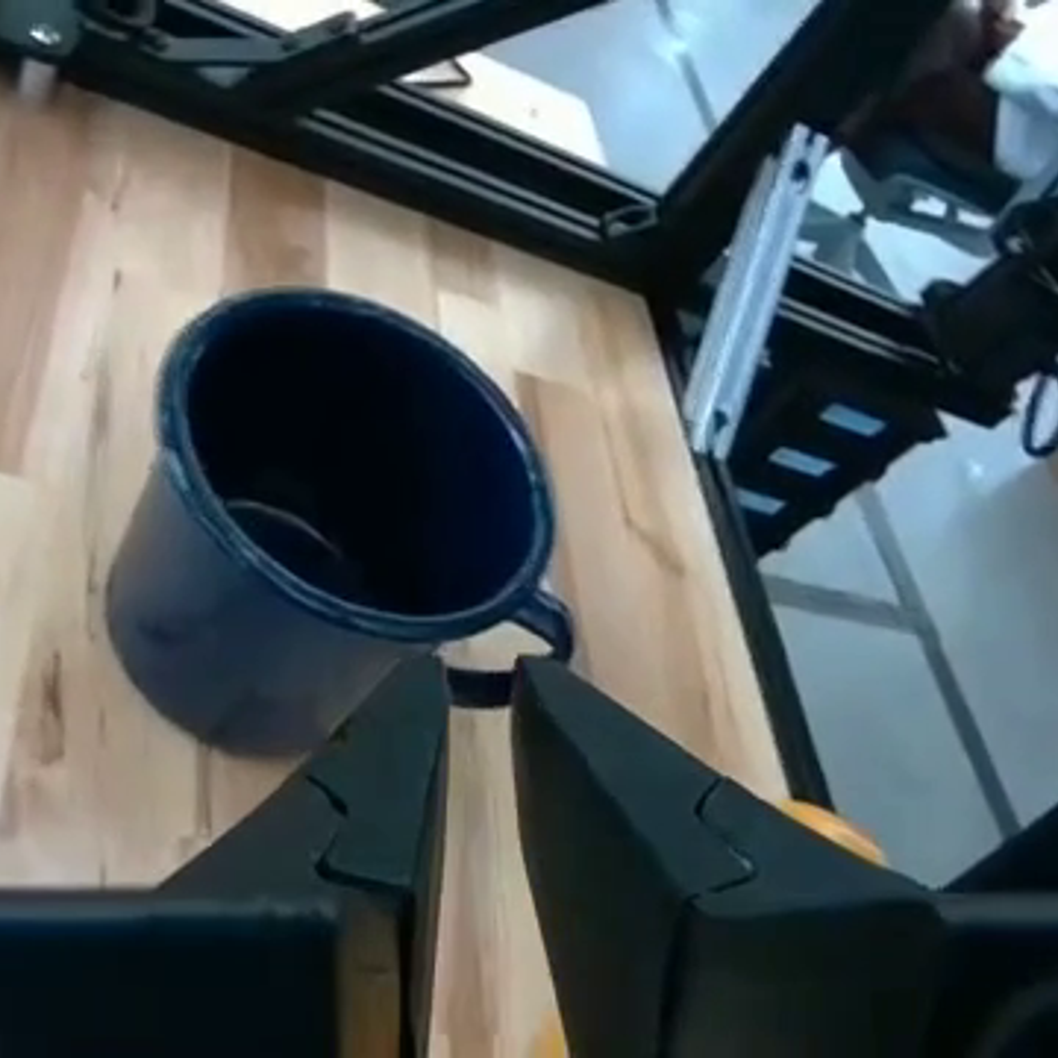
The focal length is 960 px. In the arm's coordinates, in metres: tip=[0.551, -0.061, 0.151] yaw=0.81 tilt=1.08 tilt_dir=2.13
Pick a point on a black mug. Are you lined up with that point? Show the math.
Black mug: at (327, 530)
Going straight down, the gripper lands at: (165, 1009)
Error right in the image ≈ 0.026 m
Error up in the image ≈ 0.139 m
Image right, in the arm's axes = (cos(yaw), sin(yaw)) = (cos(0.81), sin(0.81)) = (0.689, 0.724)
Image up, in the arm's axes = (-sin(yaw), cos(yaw)) = (-0.724, 0.689)
Move = error right * image right + error up * image up = 0.026 * (0.689, 0.724) + 0.139 * (-0.724, 0.689) = (-0.083, 0.115) m
Target = tip + move = (0.551, -0.061) + (-0.083, 0.115) = (0.468, 0.054) m
Distance to move = sqrt((-0.083)^2 + 0.115^2) = 0.142 m
Lined up (within 0.02 m)? 0.142 >= 0.02, so no
